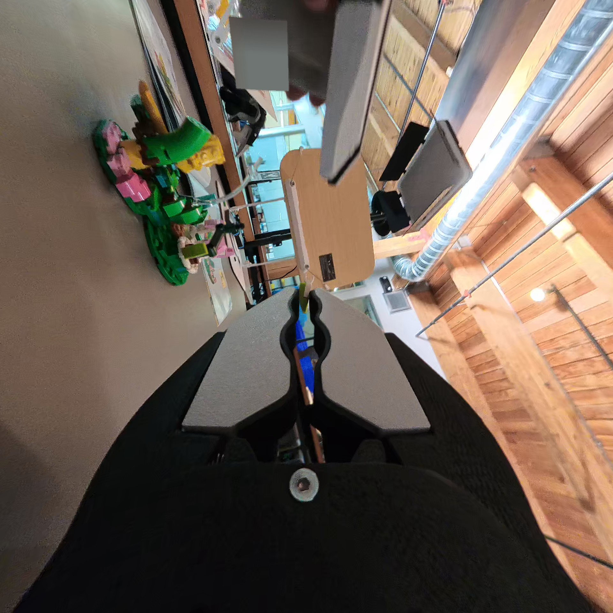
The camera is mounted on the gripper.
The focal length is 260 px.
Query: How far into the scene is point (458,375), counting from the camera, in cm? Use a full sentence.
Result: From the lens, point (458,375) is about 389.9 centimetres away.
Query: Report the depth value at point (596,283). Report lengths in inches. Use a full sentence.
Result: The depth of point (596,283) is 74.1 inches.
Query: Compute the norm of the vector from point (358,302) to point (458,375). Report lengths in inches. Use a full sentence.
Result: As the crow flies, point (358,302) to point (458,375) is 76.0 inches.
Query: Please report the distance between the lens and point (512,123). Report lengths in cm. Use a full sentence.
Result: In camera coordinates, point (512,123) has a depth of 177.9 centimetres.
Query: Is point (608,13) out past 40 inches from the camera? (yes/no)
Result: Yes.
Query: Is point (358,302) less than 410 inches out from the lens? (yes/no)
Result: Yes.
